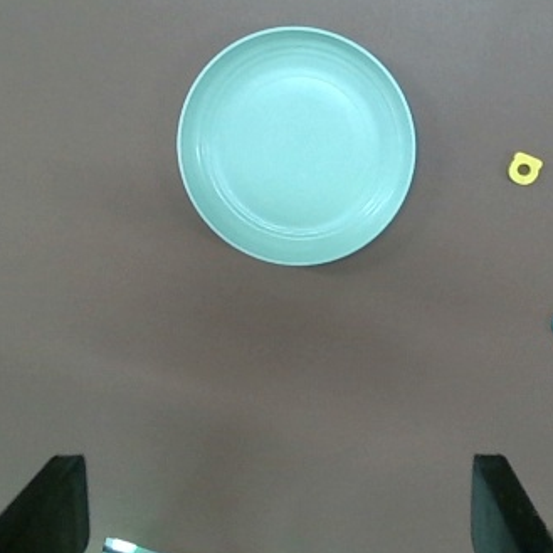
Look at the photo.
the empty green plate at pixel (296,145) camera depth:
55.5 cm.
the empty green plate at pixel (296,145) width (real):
19.8 cm.
